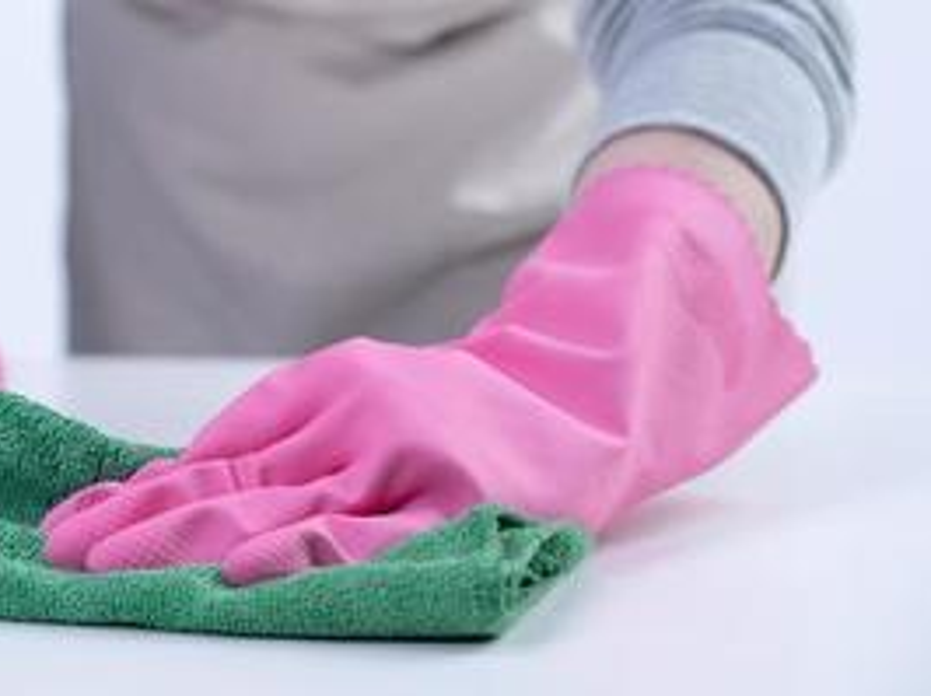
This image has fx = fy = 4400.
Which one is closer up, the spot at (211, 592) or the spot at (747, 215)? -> Should be the spot at (211, 592).
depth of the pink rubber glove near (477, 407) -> It's 1.53 m away.
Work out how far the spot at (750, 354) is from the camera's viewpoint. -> It's 1.70 m away.
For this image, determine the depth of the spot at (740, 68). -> Maybe 1.80 m.
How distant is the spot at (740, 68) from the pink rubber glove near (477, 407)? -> About 0.32 m.
